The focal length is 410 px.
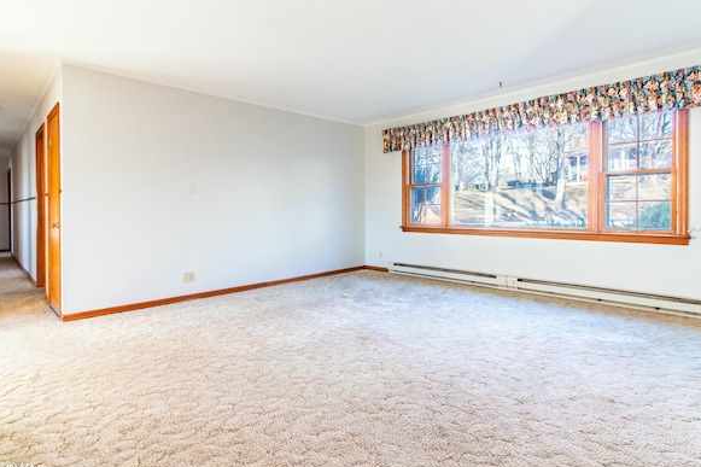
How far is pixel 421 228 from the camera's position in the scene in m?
6.09

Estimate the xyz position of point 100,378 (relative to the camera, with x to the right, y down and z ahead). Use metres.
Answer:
(-1.57, 0.91, 2.54)

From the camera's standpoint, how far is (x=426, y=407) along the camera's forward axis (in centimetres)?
217

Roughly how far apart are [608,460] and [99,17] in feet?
13.2

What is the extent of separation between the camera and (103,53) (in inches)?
141

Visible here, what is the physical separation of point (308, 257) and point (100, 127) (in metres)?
3.09

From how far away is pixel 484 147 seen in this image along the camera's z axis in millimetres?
5493

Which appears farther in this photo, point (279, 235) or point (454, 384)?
point (279, 235)

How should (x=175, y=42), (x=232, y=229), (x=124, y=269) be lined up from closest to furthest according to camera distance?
(x=175, y=42) → (x=124, y=269) → (x=232, y=229)

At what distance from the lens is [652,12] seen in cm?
304

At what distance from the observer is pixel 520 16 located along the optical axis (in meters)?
3.05

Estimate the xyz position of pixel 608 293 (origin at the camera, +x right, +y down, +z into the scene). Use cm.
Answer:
(275, 64, 440)

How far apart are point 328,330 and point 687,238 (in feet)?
11.4

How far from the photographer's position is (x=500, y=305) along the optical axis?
4358 mm

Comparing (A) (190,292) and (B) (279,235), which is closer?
(A) (190,292)

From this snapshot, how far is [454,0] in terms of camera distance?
281 cm

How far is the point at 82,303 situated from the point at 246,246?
6.27ft

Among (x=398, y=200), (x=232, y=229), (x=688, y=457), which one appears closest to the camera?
(x=688, y=457)

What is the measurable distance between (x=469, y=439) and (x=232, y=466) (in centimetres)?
105

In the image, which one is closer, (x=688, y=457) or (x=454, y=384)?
(x=688, y=457)

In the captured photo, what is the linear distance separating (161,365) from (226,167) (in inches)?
112

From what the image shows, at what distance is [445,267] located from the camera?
19.0 ft

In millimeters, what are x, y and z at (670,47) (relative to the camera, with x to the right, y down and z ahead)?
(2877, -1673, 3741)
